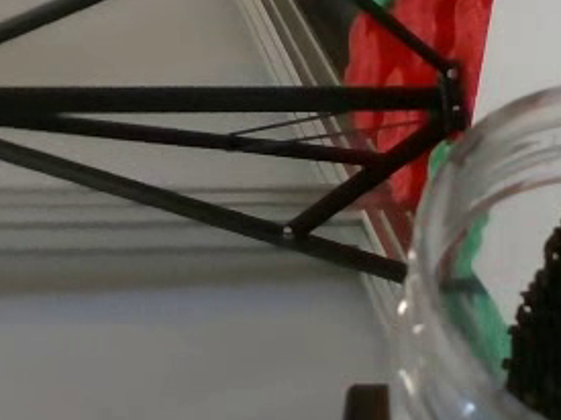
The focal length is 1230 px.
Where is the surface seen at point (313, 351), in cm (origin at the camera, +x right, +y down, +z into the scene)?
(2.9, 12.7, 109.8)

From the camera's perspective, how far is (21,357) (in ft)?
3.445

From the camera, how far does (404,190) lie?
1.130m

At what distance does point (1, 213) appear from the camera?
112.3cm

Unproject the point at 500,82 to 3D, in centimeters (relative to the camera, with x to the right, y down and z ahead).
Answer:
(14.3, -8.3, 79.9)

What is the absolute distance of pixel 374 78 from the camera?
1.226 metres

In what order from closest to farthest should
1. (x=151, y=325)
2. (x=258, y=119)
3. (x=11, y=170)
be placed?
(x=151, y=325)
(x=11, y=170)
(x=258, y=119)

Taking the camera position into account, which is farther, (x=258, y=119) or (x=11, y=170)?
(x=258, y=119)

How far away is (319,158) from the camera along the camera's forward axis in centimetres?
115.3

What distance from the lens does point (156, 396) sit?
1.025 metres

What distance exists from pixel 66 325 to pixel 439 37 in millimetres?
411

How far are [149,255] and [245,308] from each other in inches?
4.14

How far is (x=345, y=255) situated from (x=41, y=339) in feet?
1.057

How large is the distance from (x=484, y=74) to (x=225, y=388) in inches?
14.64

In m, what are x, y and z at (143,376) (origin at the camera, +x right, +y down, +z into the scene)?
(-0.115, 0.141, 1.047)

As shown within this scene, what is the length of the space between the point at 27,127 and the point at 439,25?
35.3cm

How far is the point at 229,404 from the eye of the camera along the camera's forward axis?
40.36 inches

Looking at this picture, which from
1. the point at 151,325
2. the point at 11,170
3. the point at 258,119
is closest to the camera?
the point at 151,325

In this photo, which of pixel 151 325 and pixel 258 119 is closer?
pixel 151 325

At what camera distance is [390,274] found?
892 mm

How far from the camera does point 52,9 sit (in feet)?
3.043

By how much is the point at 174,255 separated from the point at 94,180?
291 millimetres
